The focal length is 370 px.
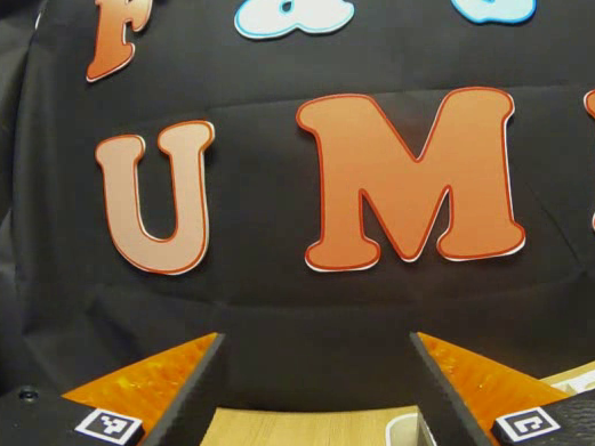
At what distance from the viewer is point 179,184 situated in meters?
0.658

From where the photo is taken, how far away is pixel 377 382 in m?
0.656

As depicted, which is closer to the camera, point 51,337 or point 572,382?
point 572,382

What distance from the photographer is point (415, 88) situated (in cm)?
55.3

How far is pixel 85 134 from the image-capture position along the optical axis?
713mm

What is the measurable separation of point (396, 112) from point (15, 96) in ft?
3.083

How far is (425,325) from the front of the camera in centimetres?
61.1

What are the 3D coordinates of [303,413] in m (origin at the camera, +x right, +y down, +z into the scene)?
(0.008, 0.489, 0.718)

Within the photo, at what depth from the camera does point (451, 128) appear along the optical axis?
547 millimetres

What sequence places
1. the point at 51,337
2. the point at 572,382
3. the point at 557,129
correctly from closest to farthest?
the point at 572,382
the point at 557,129
the point at 51,337

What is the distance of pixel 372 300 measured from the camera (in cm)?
61.5

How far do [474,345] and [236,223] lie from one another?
52.0cm

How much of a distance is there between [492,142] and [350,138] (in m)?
0.247

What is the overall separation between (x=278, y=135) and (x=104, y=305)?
23.36 inches

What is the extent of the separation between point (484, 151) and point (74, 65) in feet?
3.054

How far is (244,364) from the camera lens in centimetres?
68.4

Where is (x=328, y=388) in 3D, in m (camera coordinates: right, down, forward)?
(0.058, 0.386, 0.673)

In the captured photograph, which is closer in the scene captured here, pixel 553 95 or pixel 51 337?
pixel 553 95

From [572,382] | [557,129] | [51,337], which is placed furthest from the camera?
[51,337]

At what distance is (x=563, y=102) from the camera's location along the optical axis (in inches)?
19.93

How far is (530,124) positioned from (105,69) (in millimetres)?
894

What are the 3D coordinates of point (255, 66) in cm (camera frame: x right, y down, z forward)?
(-8.0, -32.1, 60.7)
